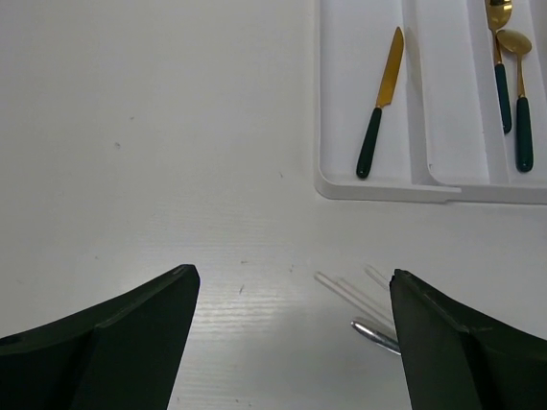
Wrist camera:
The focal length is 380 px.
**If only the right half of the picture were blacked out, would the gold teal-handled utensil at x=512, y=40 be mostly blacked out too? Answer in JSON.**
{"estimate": "yes"}

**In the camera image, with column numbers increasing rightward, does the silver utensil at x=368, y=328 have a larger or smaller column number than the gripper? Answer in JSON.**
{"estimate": "larger"}

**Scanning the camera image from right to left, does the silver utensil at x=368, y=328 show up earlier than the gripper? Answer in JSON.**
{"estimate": "yes"}

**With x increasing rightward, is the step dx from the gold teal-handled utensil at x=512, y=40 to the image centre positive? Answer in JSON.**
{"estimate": "no"}

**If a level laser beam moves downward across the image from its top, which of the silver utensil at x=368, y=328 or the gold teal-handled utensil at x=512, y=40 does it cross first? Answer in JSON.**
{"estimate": "the gold teal-handled utensil"}

